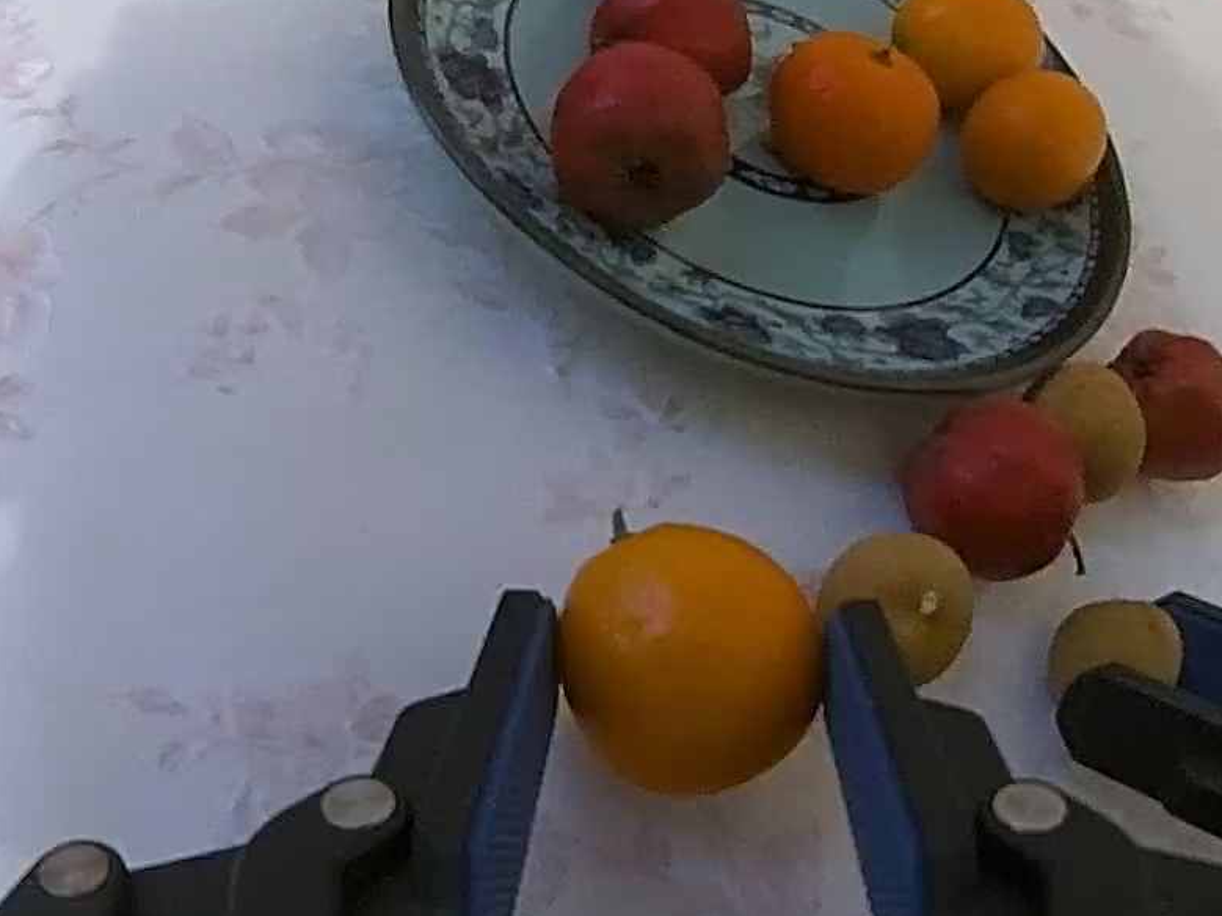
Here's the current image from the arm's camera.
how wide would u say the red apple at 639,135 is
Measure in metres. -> 0.031 metres
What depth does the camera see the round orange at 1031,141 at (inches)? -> 7.8 inches
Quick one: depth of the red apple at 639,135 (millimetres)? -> 157 millimetres
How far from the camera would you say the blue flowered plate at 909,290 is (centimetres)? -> 19.4 centimetres
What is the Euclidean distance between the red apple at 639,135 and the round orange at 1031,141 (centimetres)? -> 9.5 centimetres
